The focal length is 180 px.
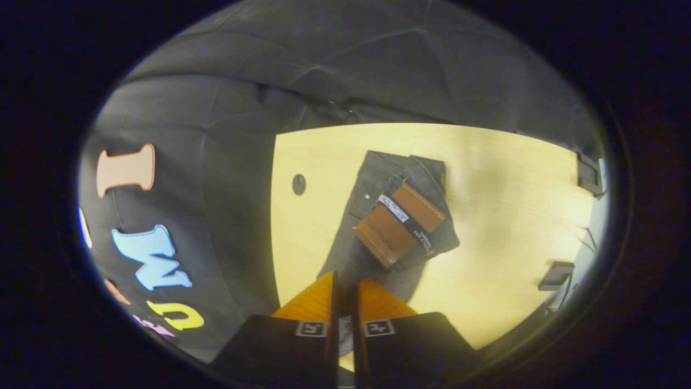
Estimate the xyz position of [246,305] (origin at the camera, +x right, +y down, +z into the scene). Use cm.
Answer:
(-41.2, 52.1, 51.2)

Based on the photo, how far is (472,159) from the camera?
17.8 cm

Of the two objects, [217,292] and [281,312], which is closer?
[281,312]

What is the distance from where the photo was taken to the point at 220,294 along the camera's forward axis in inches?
17.44

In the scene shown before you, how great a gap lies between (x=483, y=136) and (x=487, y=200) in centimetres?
9.3

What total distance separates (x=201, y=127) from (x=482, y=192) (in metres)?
0.70

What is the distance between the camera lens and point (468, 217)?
185 mm

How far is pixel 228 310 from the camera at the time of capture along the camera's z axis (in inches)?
17.86

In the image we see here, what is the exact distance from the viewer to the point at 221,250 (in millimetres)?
463

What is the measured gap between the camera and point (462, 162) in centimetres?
18.9

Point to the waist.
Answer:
(400, 167)

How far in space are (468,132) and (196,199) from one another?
0.66m

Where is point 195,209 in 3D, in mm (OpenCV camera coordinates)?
(-460, 46, 396)

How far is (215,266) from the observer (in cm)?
44.3

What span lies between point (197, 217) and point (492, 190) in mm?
689

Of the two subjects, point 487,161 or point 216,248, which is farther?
point 216,248

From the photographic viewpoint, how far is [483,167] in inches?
6.68

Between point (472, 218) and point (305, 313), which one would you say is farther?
point (472, 218)
